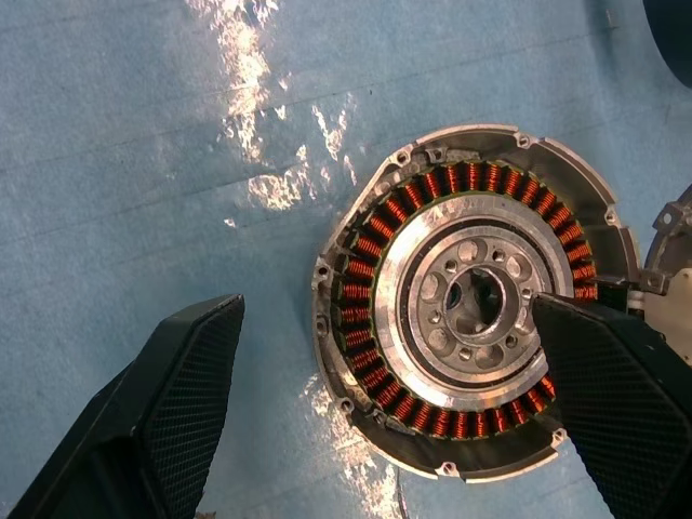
Prompt: Does the motor housing located at x=465, y=325 fall at a range of less than 0.2 metres from the camera? True or false?
Response: true

Prompt: Say how far pixel x=214, y=66 is from pixel x=534, y=23. Tell me briefly.
Response: About 0.120 metres, straight-line.

Prompt: 0.2 metres — is pixel x=214, y=66 closer than that to the camera? True or false?
Response: true

Prompt: Tell me the distance from the viewpoint to pixel x=322, y=372. Answer in a sentence.
Response: It's 0.131 metres away.

Prompt: Which has the larger depth value, pixel x=534, y=23 or pixel x=436, y=387? Answer in a sentence.
Response: My answer is pixel x=534, y=23.

Prompt: depth of pixel x=414, y=137
Tell me briefly.
Response: Roughly 0.151 metres from the viewpoint.

